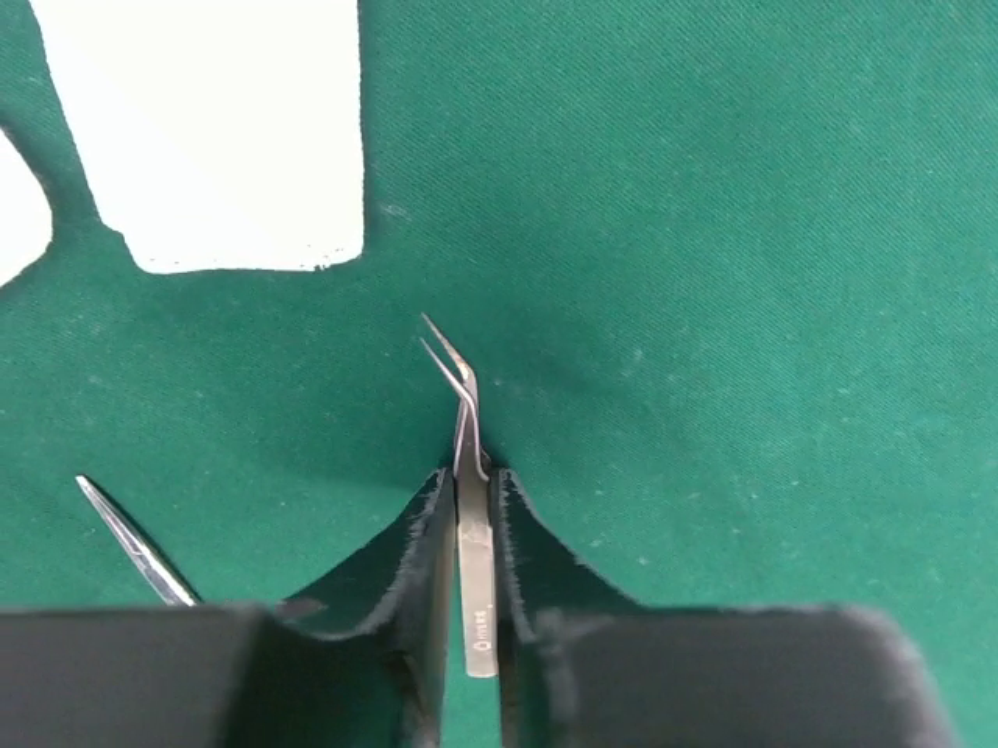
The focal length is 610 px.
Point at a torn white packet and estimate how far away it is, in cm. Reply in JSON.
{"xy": [212, 109], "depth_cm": 10.5}
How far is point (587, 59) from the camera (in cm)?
10.9
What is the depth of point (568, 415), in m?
0.143
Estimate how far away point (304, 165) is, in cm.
10.9
